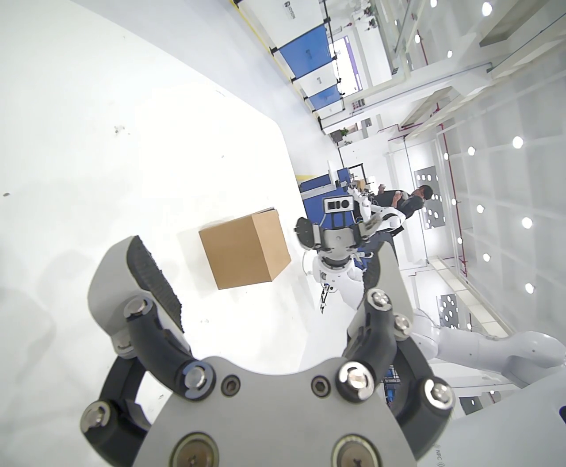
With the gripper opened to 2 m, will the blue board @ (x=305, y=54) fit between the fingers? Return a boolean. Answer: true
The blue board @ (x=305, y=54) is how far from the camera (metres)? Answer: 3.68 m
